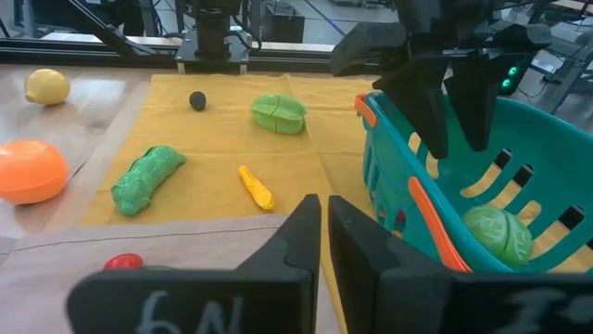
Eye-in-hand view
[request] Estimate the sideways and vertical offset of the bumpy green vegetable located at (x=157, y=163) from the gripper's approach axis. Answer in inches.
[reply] Left 5.5 inches, down 1.7 inches.
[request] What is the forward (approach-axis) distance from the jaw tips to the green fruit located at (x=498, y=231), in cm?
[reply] About 10.6 centimetres.
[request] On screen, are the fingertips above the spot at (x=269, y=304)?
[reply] Yes.
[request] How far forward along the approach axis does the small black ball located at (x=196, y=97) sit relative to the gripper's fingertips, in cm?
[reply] About 31.8 centimetres.
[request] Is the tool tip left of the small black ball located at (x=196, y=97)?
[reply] No.
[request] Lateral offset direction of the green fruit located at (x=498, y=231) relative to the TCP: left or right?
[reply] Right.
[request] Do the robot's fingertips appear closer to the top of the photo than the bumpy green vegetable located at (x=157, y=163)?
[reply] No.
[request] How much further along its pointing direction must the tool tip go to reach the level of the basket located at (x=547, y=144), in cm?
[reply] About 14.8 centimetres.
